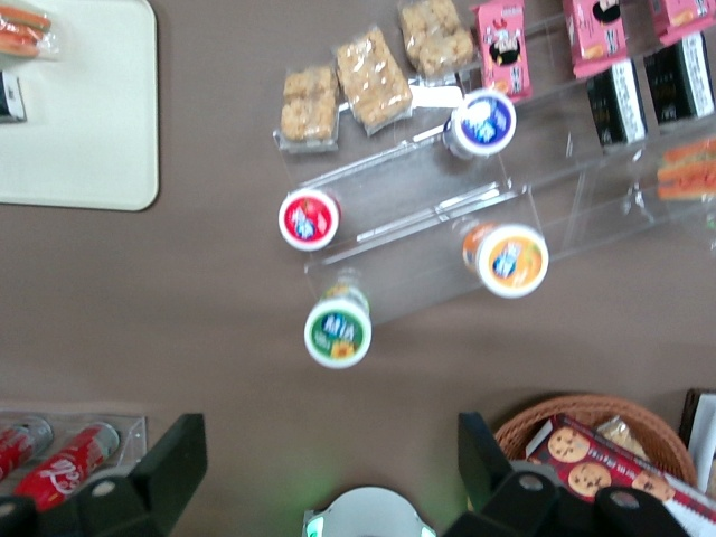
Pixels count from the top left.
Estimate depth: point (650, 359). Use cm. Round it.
I'd estimate 59cm.
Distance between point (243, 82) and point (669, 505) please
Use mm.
They're about 712mm apart.
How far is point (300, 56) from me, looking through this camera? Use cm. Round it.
Maybe 54cm.
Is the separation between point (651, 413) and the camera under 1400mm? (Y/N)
Y
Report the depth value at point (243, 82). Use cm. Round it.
It's 55cm away.
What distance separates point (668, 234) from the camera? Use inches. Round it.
Somewhere near 22in.
